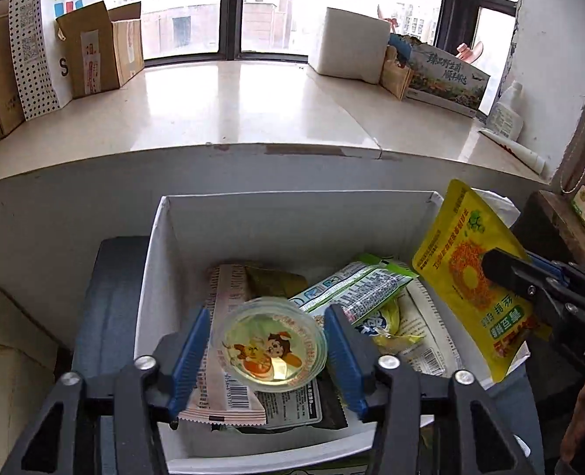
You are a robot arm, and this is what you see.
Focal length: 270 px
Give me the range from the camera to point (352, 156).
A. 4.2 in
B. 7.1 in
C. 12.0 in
C

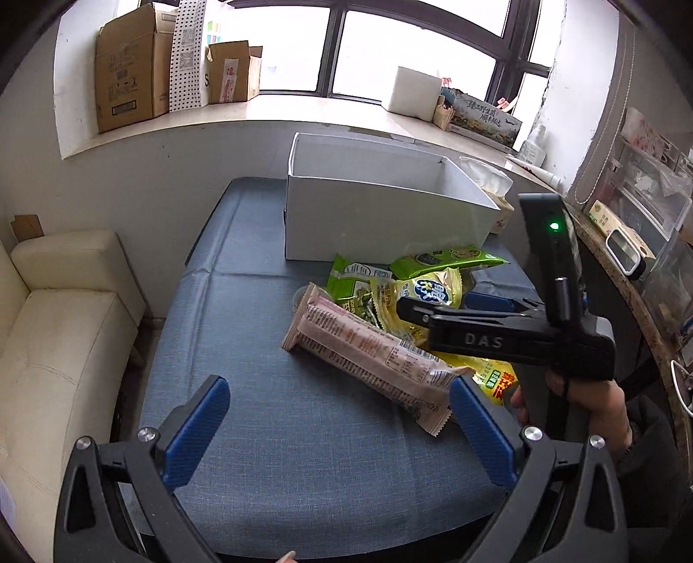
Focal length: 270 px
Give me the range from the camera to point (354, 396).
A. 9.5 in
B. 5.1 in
A

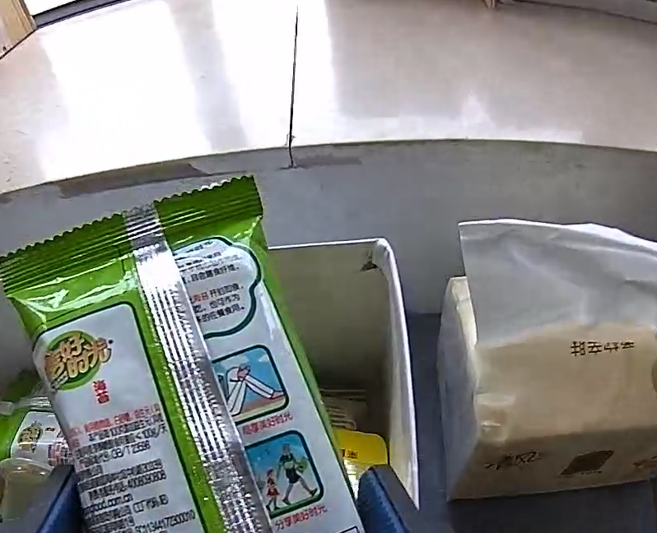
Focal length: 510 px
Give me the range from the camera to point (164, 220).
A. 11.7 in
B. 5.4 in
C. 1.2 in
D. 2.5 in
B

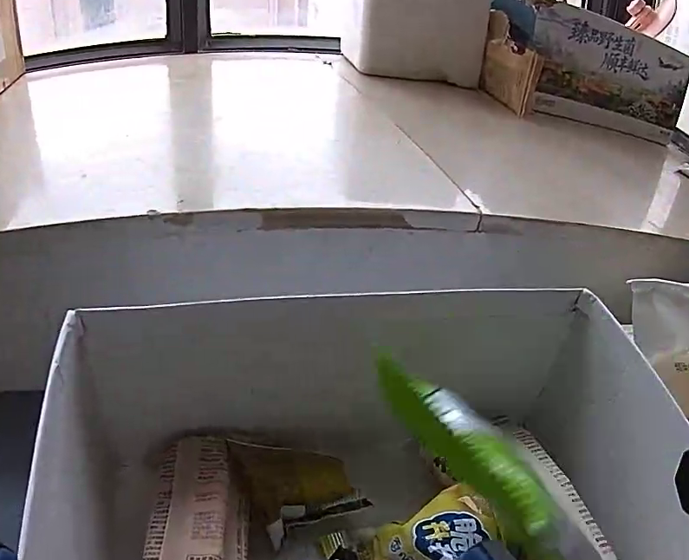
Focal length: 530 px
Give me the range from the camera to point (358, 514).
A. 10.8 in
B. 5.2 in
A

